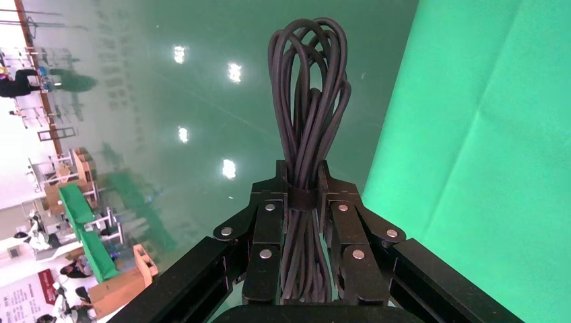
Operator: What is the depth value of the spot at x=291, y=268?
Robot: Looks like 0.157 m.
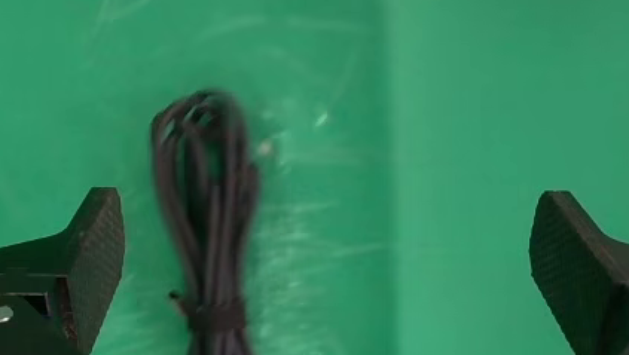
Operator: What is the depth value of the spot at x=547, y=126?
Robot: Looks like 0.260 m.
